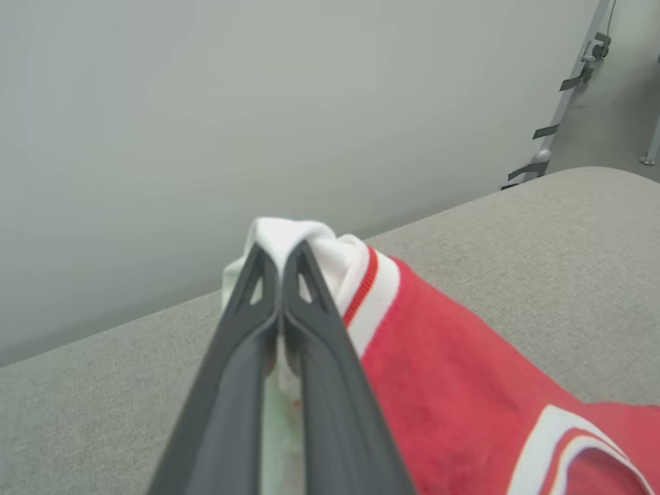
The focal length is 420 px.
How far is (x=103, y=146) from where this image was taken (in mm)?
444

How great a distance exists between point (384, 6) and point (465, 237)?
0.288 m

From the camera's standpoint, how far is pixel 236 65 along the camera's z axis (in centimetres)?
45.9

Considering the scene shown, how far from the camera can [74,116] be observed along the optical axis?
0.408 meters

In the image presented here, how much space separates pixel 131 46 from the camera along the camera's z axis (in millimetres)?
393

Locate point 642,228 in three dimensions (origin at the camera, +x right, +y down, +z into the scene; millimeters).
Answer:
(354, -22, 530)

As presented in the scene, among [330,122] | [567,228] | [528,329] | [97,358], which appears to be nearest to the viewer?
[97,358]

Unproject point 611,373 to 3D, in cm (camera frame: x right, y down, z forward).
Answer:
(21.6, 9.7, 36.2)

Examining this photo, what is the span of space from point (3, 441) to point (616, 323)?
49.7 centimetres

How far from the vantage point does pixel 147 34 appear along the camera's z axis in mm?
393

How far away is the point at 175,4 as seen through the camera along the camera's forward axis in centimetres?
38.8

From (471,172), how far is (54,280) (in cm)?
69.5

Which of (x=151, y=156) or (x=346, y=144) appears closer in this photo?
(x=151, y=156)

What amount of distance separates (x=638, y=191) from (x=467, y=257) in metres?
0.312

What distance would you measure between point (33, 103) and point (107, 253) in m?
0.222

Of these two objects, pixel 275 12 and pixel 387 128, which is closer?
pixel 275 12

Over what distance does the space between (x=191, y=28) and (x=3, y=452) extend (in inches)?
16.07

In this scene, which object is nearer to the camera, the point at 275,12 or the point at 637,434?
the point at 637,434

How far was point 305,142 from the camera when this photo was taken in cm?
57.2

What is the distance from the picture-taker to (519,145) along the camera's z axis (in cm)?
80.1

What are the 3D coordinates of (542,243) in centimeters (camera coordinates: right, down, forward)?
(22.6, -0.5, 49.1)

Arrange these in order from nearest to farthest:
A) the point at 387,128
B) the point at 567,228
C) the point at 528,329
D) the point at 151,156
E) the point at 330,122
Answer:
the point at 528,329 < the point at 151,156 < the point at 567,228 < the point at 330,122 < the point at 387,128

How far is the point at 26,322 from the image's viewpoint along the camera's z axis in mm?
540
